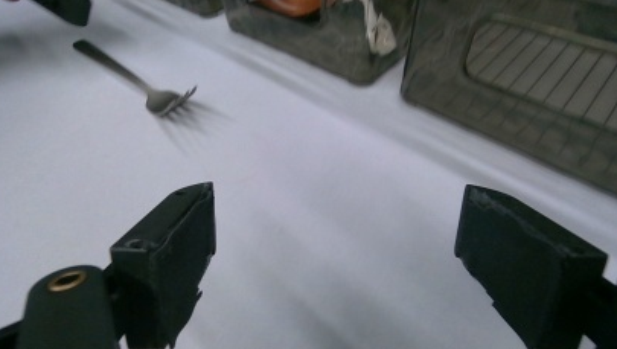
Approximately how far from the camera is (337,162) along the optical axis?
18.0 cm

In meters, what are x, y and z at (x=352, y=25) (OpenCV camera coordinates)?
(0.025, -0.086, 0.191)

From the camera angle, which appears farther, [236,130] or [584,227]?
[236,130]

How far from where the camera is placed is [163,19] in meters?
0.313

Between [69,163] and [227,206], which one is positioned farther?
[69,163]

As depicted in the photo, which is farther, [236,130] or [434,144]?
[236,130]

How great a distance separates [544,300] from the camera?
0.222 ft

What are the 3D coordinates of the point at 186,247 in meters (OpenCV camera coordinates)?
(-0.028, 0.017, 0.075)

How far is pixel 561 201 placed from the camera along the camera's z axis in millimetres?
155

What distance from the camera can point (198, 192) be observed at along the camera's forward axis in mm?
86

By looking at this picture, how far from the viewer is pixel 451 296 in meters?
0.131

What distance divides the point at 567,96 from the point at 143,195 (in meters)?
0.247

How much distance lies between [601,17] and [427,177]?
87 millimetres

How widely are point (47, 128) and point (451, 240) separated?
0.258 metres

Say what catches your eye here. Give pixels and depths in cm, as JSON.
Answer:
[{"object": "fork", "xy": [143, 86], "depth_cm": 24.2}]

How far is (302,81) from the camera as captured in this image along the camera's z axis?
229 millimetres

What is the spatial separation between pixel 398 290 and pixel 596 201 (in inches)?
4.07

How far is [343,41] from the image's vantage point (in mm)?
204
